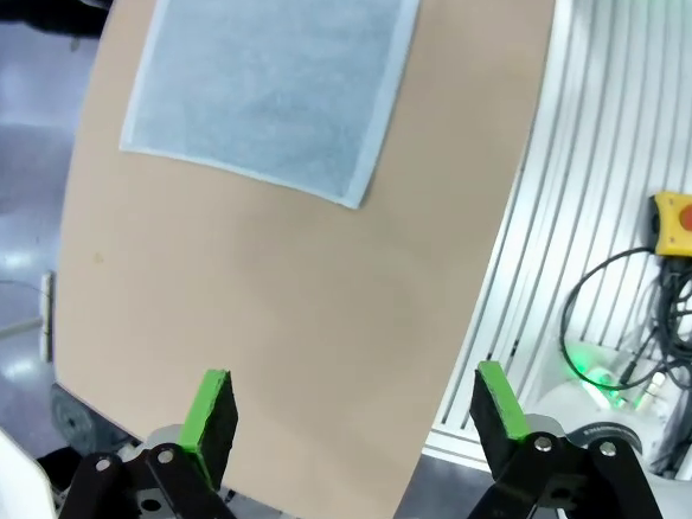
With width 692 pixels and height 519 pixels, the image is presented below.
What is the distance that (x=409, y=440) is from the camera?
46.1cm

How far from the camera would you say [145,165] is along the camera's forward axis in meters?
0.511

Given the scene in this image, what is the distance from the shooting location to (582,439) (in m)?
0.404

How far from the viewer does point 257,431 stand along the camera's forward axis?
1.682ft

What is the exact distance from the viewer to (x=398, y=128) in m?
0.425

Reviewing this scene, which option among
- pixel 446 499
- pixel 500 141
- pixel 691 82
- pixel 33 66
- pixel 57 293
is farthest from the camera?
pixel 33 66

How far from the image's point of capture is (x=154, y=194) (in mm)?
511

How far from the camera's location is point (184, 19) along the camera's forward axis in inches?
18.63

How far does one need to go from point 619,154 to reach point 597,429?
35.4 centimetres

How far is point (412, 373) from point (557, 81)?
42.2 cm

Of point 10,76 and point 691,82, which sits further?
point 10,76

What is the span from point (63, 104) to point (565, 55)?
6.796 feet

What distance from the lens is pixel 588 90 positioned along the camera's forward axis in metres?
0.485

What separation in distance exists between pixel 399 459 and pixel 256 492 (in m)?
0.216

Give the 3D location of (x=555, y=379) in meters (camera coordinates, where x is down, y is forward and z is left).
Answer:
(0.168, 0.538, -0.292)

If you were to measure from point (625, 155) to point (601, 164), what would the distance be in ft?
0.128

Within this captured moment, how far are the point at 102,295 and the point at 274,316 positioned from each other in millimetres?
283

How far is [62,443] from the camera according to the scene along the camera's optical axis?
197.0cm

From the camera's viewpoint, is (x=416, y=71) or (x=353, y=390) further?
(x=353, y=390)

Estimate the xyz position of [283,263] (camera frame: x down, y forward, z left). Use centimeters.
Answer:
(0.5, 47.4, 6.9)

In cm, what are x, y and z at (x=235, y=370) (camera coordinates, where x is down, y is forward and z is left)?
(13.7, 50.9, 13.7)

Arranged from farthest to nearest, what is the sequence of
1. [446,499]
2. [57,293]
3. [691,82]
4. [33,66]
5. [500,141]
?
[33,66] → [446,499] → [57,293] → [691,82] → [500,141]

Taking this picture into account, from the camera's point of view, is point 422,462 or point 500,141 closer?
point 500,141
